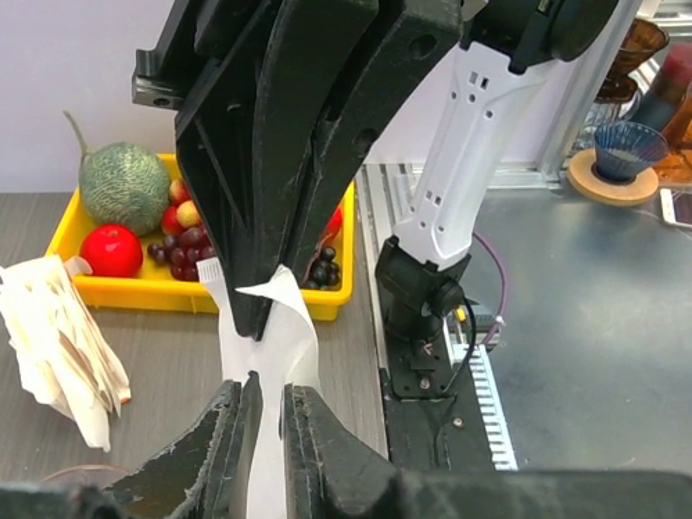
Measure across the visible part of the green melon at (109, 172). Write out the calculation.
Real span ≈ 10.1 cm
Edge pixels: (90, 214), (124, 141)
Span in pixels = √((124 − 90)² + (214 − 141)²) = 81 px
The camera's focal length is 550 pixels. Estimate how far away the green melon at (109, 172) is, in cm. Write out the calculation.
Distance = focal length × real span ÷ span in pixels = 550 × 10.1 ÷ 81 = 68.6 cm
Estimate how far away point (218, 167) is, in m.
0.188
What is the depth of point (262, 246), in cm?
18.1
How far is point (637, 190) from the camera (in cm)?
76.3
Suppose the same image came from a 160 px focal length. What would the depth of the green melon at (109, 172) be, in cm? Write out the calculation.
Distance = focal length × real span ÷ span in pixels = 160 × 10.1 ÷ 81 = 20.0 cm
